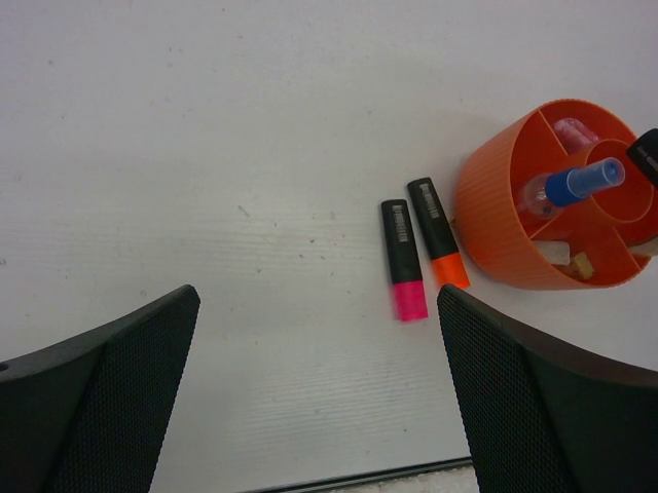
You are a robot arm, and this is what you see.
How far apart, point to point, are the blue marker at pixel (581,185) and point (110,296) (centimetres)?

32.2 cm

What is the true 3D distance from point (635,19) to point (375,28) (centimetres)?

35.9 cm

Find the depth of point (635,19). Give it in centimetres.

49.4 cm

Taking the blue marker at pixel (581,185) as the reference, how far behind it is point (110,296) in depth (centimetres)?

4.9 cm

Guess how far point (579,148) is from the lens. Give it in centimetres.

30.9 cm

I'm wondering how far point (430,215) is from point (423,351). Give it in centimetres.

11.9 cm

